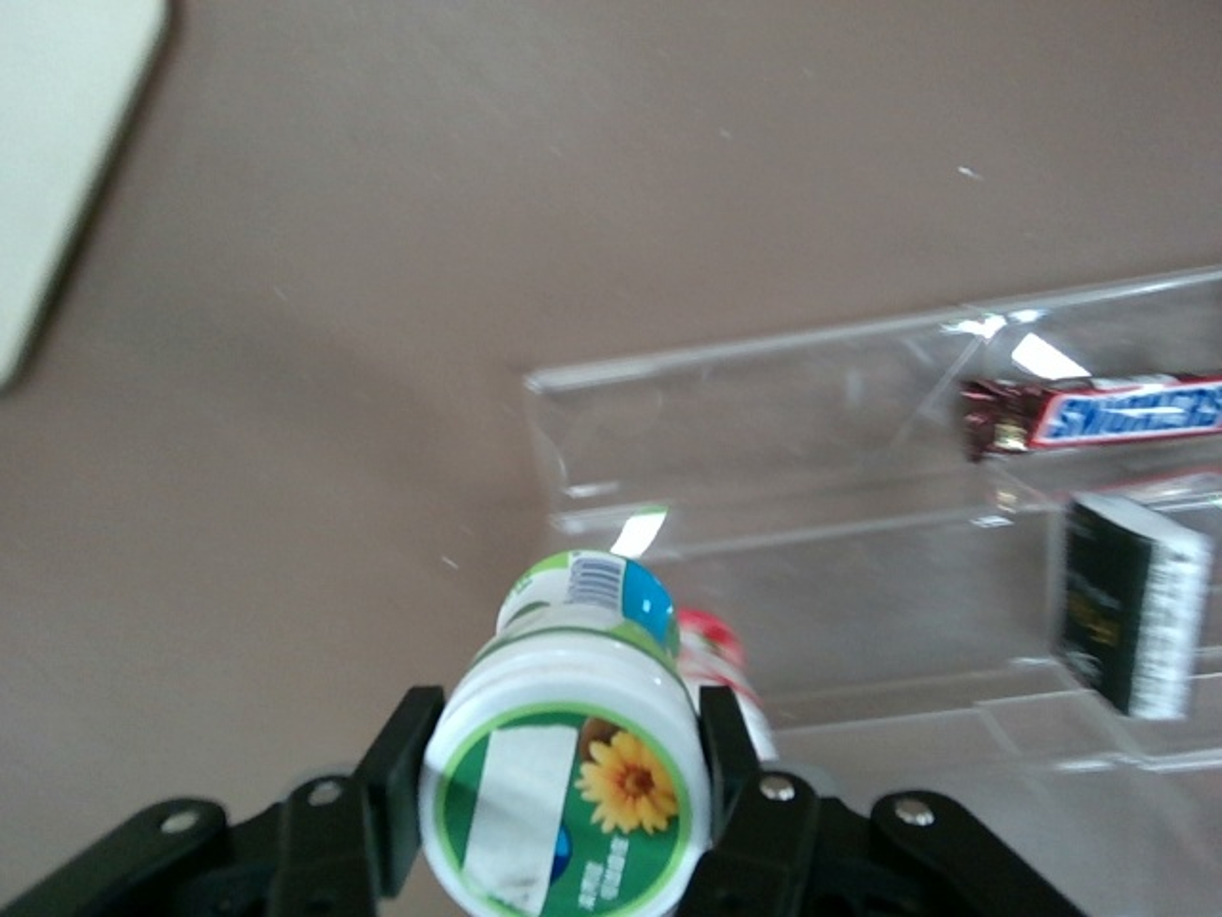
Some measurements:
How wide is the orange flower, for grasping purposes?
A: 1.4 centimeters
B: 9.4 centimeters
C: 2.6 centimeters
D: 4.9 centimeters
A
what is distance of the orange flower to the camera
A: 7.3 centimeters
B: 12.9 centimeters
B
